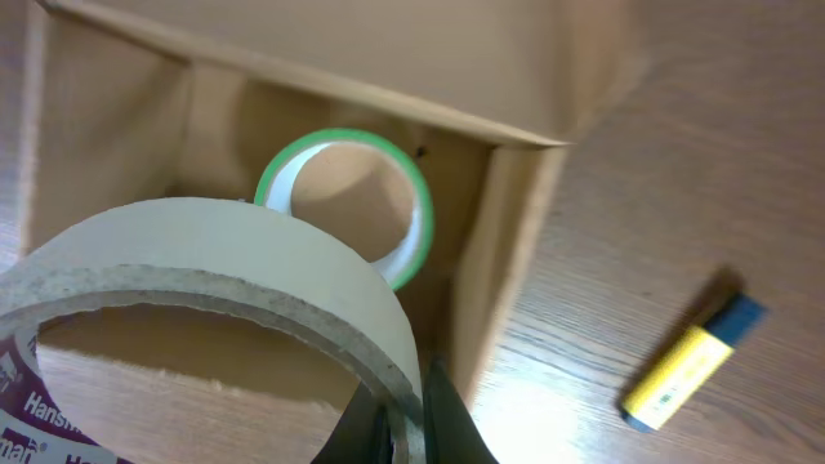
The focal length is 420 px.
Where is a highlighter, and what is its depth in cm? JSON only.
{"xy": [694, 358], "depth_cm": 27.5}
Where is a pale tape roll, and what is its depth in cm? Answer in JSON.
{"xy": [210, 255], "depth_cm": 6.5}
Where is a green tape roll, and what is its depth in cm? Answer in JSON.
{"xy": [400, 264], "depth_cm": 23.7}
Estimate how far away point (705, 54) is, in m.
0.251
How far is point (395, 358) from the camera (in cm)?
7.3
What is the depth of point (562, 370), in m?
0.293
